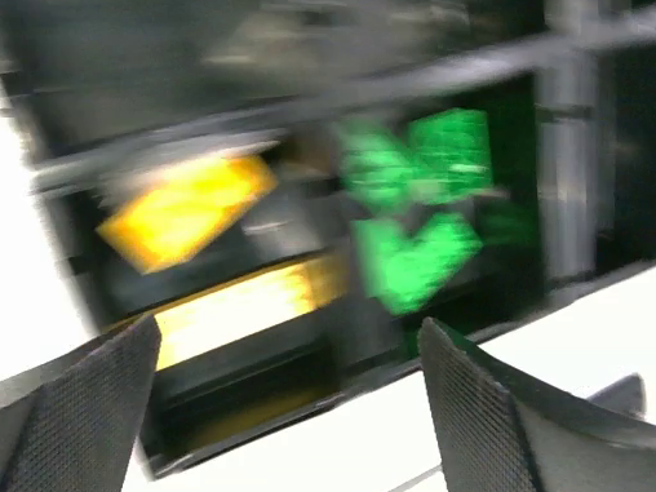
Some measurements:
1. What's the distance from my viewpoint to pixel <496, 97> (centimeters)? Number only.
27.7
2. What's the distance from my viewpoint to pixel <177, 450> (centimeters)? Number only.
25.8
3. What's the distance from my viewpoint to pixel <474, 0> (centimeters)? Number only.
27.9
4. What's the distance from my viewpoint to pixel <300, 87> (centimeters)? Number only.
19.2
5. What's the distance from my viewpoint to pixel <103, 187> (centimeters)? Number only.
23.6
